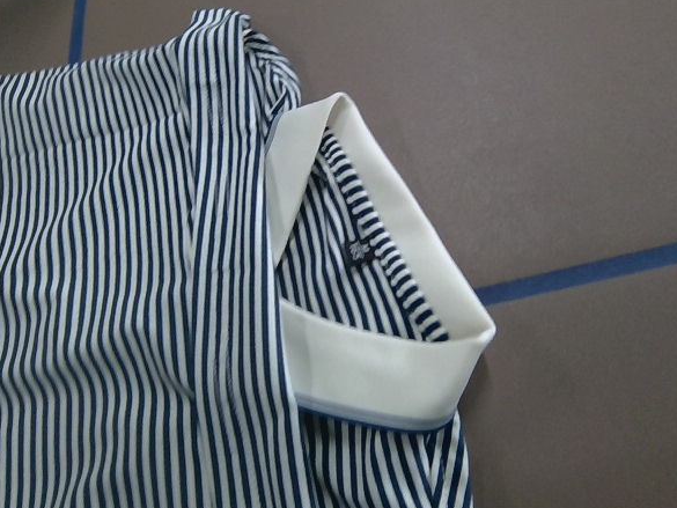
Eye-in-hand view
Query: What's the depth to the point at (201, 156)? Measure in millimetres.
Result: about 303 mm
Query: The point at (351, 481) is how far from the camera? Measure in millimetres.
Result: about 222 mm
Query: quick check: the point at (207, 169) or the point at (604, 339) closer to cam?
Result: the point at (604, 339)
Query: How far is it from the point at (351, 481) over to the point at (9, 190)? Measure in millimetres.
Result: about 267 mm
Query: Tell me the distance between the point at (207, 169) and the point at (201, 156). Measure in millimetres.
Result: about 10 mm
Query: Please tell me the depth of the point at (9, 190) as seen from the camera. Measure in millimetres.
Result: about 328 mm
